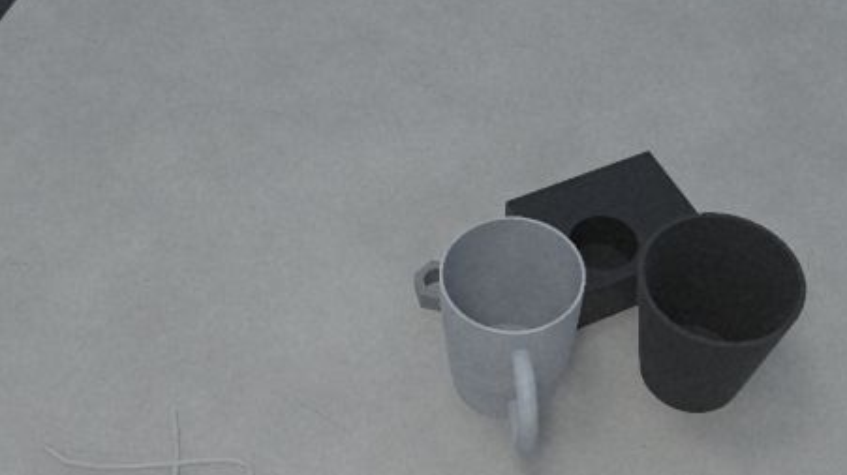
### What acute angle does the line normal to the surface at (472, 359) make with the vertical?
~88 deg

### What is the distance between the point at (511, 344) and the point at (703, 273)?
~5 in

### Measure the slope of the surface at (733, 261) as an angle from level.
~81 deg

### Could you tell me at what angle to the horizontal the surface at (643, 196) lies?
~0 deg

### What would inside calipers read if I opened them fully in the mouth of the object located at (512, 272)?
~3 in

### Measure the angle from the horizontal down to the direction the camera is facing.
~51 deg

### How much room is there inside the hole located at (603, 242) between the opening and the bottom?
~1 in

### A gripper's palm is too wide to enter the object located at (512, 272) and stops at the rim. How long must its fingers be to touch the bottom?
~3 in

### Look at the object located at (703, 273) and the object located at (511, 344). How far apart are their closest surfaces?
~1 in

